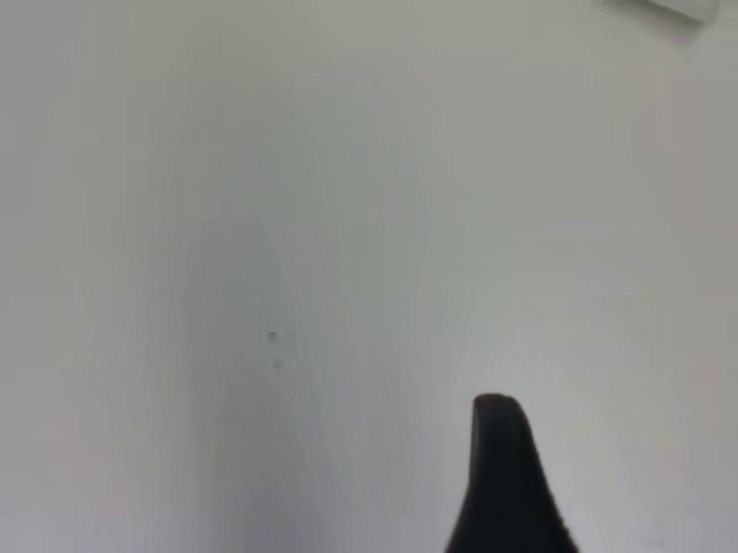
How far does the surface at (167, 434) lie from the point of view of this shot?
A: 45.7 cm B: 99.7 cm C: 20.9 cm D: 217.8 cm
A
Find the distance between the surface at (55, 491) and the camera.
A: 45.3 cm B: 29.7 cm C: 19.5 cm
A
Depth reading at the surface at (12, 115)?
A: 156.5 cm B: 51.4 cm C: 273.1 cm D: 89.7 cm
B
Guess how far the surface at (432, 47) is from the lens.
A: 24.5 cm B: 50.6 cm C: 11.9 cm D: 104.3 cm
B
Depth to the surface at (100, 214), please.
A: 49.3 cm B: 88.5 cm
A
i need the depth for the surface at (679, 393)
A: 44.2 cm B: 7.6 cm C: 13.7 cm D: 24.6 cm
A
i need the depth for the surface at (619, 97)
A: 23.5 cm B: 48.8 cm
B
